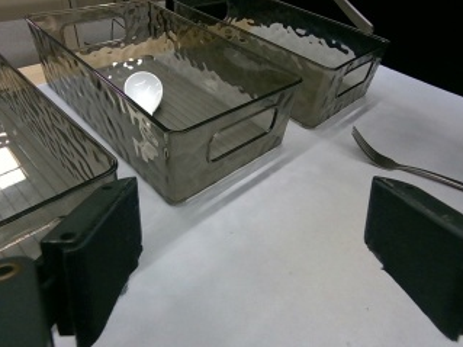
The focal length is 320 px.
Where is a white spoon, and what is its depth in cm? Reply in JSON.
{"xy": [142, 83], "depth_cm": 35.9}
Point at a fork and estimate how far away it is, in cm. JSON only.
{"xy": [383, 161], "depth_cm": 33.4}
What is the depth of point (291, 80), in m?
0.303
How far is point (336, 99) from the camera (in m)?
0.372
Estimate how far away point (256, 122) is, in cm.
35.8
